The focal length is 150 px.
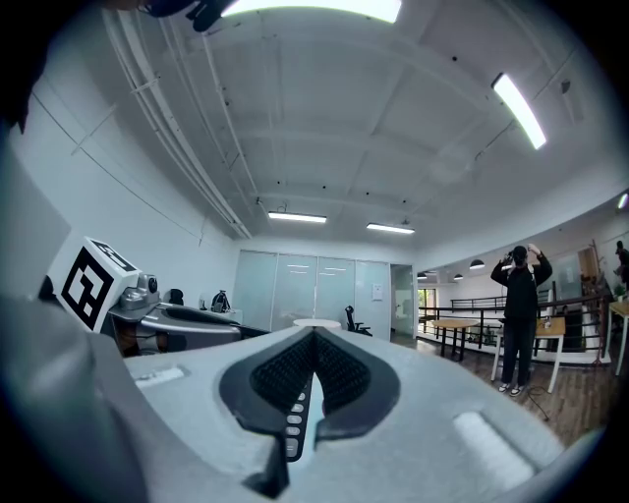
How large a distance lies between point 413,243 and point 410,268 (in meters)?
0.884

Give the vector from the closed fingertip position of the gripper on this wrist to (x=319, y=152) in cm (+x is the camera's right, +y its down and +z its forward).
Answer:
(5.8, -185.7, 224.8)

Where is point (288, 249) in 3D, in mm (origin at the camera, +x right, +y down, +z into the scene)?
(-768, -116, 3927)

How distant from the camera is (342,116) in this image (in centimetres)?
168.2

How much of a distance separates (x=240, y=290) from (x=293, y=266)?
4.980ft

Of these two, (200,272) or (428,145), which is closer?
(428,145)

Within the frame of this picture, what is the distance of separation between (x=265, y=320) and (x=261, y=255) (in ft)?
5.470

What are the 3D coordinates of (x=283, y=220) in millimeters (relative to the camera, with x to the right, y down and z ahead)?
(-958, -940, 4121)

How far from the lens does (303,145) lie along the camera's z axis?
2.231 meters

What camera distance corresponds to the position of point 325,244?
4.094m

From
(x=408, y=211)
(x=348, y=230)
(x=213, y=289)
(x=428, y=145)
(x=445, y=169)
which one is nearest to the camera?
(x=428, y=145)

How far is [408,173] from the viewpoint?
99.71 inches

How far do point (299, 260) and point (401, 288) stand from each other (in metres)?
3.517

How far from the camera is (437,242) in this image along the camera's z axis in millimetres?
3501

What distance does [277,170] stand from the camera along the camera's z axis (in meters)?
2.725

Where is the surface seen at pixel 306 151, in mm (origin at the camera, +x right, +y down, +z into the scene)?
(-196, -1826, 2351)

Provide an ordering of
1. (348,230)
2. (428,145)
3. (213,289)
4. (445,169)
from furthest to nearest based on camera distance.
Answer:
(348,230)
(213,289)
(445,169)
(428,145)

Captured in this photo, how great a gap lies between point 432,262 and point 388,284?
146.8 cm

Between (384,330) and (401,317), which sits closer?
(384,330)

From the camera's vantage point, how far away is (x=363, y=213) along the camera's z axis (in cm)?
396.2

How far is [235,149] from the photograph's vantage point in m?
2.173

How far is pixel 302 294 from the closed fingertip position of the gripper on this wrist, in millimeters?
3700

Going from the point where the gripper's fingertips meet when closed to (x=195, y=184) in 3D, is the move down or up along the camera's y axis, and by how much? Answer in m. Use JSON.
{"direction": "up", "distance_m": 1.079}

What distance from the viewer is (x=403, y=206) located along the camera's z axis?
3498 mm

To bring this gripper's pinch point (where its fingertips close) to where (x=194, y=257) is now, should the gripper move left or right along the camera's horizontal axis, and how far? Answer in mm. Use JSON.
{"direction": "left", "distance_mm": 2252}

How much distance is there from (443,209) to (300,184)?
12.723 feet

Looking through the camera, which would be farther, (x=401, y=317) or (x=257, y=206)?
(x=401, y=317)
